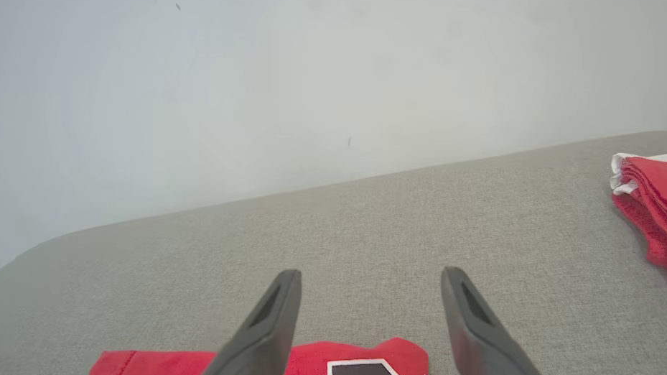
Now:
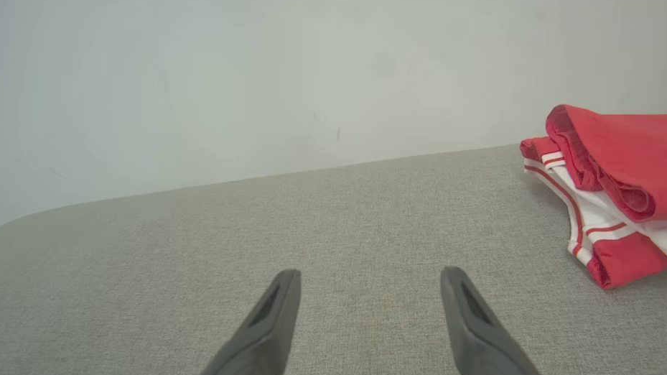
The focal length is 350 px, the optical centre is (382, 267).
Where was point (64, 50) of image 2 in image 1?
[67, 75]
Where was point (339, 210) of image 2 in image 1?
[352, 243]
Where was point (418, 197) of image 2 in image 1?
[433, 225]
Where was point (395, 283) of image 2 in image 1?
[414, 334]
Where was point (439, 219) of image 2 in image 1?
[456, 253]
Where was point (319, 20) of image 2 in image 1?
[322, 28]
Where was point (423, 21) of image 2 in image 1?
[432, 22]
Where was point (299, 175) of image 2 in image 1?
[310, 196]
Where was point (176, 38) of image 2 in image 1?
[177, 56]
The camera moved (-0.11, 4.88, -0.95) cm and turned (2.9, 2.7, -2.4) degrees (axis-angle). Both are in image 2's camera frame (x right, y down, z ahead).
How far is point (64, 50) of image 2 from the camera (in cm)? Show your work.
Match in image 1: (67, 75)
Lens distortion: too large to triangulate
Estimated depth ≈ 53.7 cm
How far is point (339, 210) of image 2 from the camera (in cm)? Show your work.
Match in image 1: (352, 243)
Lens distortion: small
With the camera's turn undone = (352, 243) rotated by (-2.9, -2.7, 2.4) degrees = (336, 259)
Parallax in y = 259 - 210 = 49 px
Pixels from centre = 259 - 267 = -8 px
Depth = (focal length · move down - pixels from centre · move ahead) / parallax = (350 · 4.88 - (-8) · (-0.95)) / 49 = (1708 - 7.6) / 49 = 1700.4 / 49 = 34.7 cm
